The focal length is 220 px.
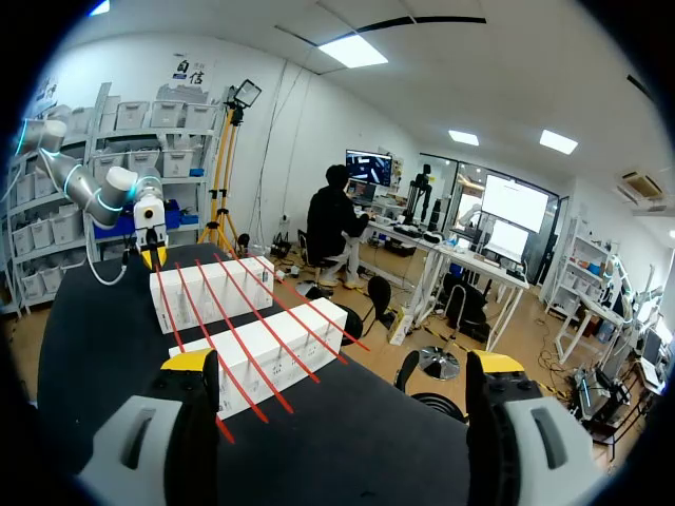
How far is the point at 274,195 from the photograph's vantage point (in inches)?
109.73

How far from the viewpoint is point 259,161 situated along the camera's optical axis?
2418mm

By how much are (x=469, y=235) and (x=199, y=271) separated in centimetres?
309.1

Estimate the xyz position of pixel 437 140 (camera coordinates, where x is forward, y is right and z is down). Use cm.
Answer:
(455.2, 230.8, -287.6)

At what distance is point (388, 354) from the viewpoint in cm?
149.5

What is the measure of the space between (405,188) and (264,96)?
174.45 inches

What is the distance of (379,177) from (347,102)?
182.5 centimetres

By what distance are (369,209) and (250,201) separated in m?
1.465

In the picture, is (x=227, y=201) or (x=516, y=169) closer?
(x=227, y=201)

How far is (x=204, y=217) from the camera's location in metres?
1.745

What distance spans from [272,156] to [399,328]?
243.7cm

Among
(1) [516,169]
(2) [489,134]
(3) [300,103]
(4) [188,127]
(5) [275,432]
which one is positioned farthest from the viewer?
(1) [516,169]

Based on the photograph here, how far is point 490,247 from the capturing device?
1619 mm

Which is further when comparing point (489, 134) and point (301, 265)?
point (489, 134)

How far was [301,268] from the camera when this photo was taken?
8.307ft

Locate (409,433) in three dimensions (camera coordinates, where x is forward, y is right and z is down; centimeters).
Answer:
(25.4, 10.4, 27.4)

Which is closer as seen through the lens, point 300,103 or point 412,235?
point 412,235

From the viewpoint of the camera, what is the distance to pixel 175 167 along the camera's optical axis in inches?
49.56

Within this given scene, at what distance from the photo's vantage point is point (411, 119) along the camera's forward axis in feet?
12.083

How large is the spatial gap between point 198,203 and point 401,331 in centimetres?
223.9

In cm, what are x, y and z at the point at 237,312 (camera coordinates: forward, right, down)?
(44.9, -23.6, 12.3)

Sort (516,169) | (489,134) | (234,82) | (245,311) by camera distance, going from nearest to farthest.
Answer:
(245,311), (234,82), (489,134), (516,169)

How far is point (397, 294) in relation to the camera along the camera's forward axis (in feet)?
8.042
